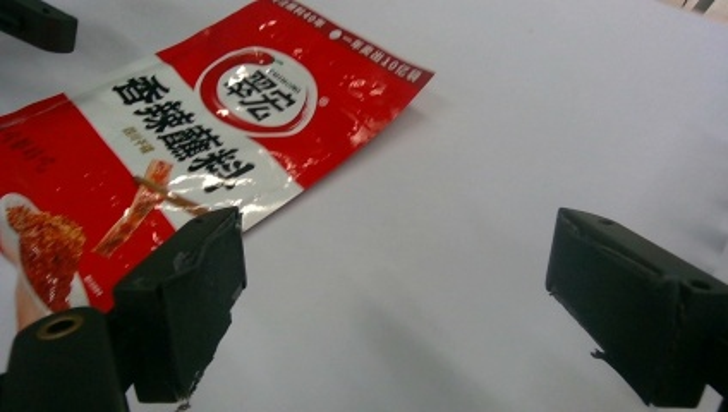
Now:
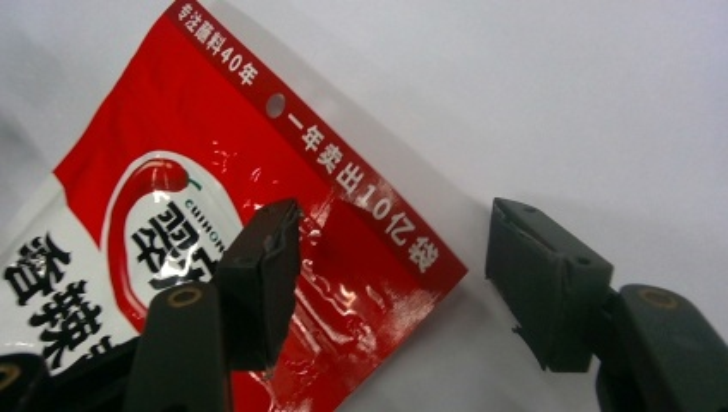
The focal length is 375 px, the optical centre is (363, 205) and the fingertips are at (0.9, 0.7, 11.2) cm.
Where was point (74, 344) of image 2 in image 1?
[174, 125]
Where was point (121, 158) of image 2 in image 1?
[220, 49]
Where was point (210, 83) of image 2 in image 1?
[293, 24]
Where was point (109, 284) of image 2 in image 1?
[201, 104]
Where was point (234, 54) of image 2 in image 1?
[310, 15]
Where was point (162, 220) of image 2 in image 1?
[249, 77]
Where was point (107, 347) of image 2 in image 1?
[200, 129]
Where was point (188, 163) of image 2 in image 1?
[274, 53]
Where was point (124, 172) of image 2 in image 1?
[223, 55]
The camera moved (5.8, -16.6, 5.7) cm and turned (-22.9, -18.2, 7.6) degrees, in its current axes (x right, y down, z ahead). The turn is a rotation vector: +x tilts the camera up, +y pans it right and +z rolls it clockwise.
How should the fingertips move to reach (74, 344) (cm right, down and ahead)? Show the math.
Match in image 1: (174, 125)
Lens distortion: small
With the camera's turn undone = (174, 125) rotated by (22.9, 18.2, -7.6) degrees = (270, -15)
Parallax in y = -15 - 344 = -359 px
Pixels from centre = -15 - 205 = -220 px
Depth = (focal length * move down - pixels from centre * move ahead) / parallax = (375 * (-16.6) - (-220) * 5.7) / (-359) = (-6225 - (-1254)) / (-359) = -4971 / (-359) = 13.8 cm
Right of the camera = (x - centre x) * depth / focal length = (74 - 363) * 13.8 / 375 = -10.6 cm
Down from the camera = (y - centre y) * depth / focal length = (344 - 205) * 13.8 / 375 = 5.1 cm
From the fingertips = (right, down, depth) - fingertips = (-10.6, 5.1, 13.8) - (0.9, 0.7, 11.2) = (-11.5, 4.4, 2.6) cm
Between the fingers? no
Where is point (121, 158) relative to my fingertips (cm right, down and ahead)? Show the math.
Match in image 1: (220, 49)
Lens distortion: small
With the camera's turn undone = (220, 49) rotated by (22.9, 18.2, -7.6) degrees = (292, -130)
Parallax in y = -130 - 158 = -288 px
Pixels from centre = -130 - 205 = -335 px
Depth = (focal length * move down - pixels from centre * move ahead) / parallax = (375 * (-16.6) - (-335) * 5.7) / (-288) = (-6225 - (-1909.5)) / (-288) = -4315.5 / (-288) = 15.0 cm
Right of the camera = (x - centre x) * depth / focal length = (121 - 363) * 15.0 / 375 = -9.7 cm
Down from the camera = (y - centre y) * depth / focal length = (158 - 205) * 15.0 / 375 = -1.9 cm
From the fingertips = (right, down, depth) - fingertips = (-9.7, -1.9, 15.0) - (0.9, 0.7, 11.2) = (-10.6, -2.6, 3.8) cm
Between the fingers? no
